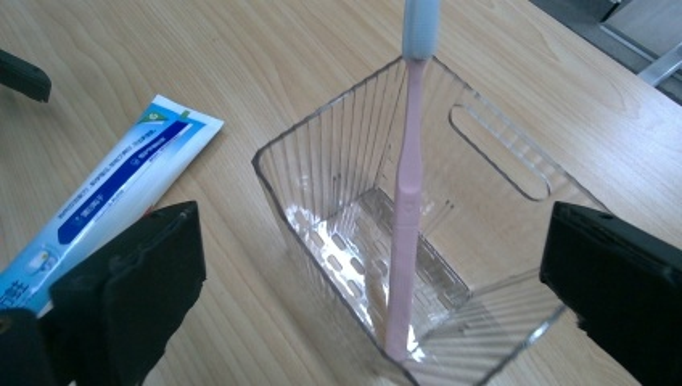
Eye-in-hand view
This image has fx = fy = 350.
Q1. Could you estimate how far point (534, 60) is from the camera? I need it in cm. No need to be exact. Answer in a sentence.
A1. The depth is 32 cm.

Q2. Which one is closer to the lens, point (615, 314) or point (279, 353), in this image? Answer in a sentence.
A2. Pretty sure it's point (615, 314).

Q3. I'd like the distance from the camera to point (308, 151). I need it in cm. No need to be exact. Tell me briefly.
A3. Around 16 cm.

